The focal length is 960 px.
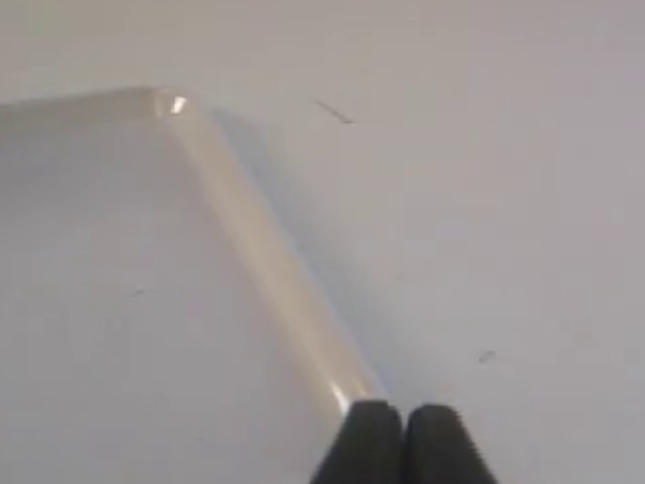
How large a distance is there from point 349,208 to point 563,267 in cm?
9.8

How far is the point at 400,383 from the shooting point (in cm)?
34.9

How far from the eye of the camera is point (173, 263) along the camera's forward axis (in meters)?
0.400

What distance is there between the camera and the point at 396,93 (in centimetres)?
50.9

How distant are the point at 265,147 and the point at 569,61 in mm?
189

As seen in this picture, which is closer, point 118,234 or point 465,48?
point 118,234

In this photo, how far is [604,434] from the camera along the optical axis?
0.329 meters

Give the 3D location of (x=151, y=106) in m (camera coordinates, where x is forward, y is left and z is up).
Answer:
(0.488, 0.084, 0.067)

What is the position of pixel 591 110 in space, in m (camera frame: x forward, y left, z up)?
(0.495, -0.140, 0.069)

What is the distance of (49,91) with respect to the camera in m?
0.506

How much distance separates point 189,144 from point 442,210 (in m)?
0.127

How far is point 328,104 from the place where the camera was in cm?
49.8

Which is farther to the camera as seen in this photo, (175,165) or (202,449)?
(175,165)

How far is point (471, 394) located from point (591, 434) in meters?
0.044

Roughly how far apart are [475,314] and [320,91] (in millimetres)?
183

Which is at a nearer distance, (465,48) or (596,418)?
(596,418)

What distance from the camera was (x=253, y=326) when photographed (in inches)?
14.65

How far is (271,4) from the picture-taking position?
0.587m

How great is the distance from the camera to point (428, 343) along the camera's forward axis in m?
0.365

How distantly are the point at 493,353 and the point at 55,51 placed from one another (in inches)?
12.25

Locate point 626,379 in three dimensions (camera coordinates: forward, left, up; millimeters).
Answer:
(349, -111, -50)
